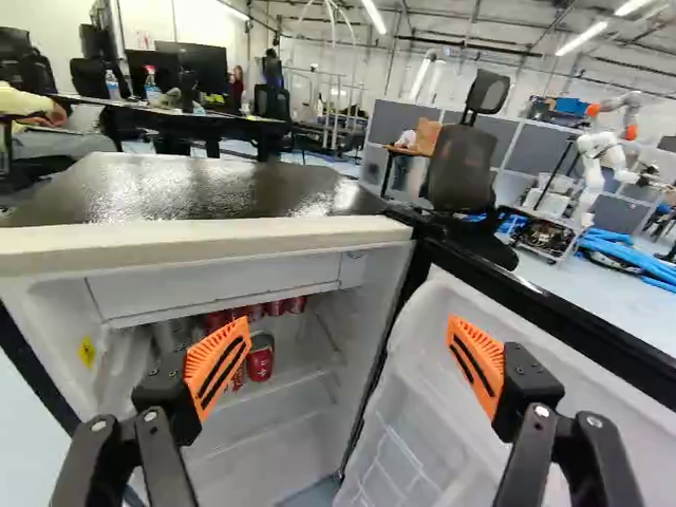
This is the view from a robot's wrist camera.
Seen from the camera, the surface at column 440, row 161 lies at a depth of 1393 millimeters.
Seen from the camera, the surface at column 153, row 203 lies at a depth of 289 millimeters.
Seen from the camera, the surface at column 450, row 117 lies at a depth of 3011 millimeters.
